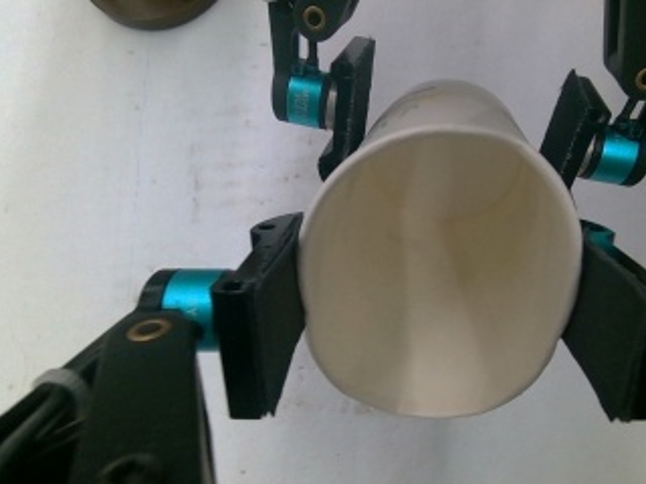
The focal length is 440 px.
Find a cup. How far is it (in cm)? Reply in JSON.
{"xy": [439, 249], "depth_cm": 14.3}
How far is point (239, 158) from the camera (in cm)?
25.7
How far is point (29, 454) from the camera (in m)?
0.058
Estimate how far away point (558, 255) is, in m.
0.091
